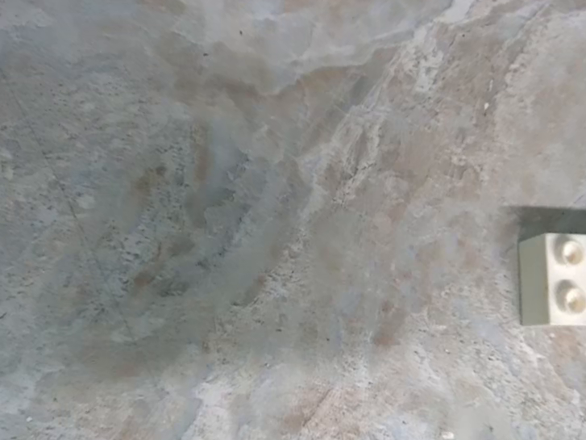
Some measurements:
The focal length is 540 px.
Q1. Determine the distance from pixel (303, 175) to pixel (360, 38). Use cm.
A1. Looks like 5.8cm.

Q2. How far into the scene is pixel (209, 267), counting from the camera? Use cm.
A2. Its depth is about 19.5cm.

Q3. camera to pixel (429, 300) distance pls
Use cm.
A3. Pixel (429, 300) sits about 20.3cm away.

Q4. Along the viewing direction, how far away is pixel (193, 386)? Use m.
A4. It's 0.186m away.

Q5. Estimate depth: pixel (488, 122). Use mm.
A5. About 221mm.

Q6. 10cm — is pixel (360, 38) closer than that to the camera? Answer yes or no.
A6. No.

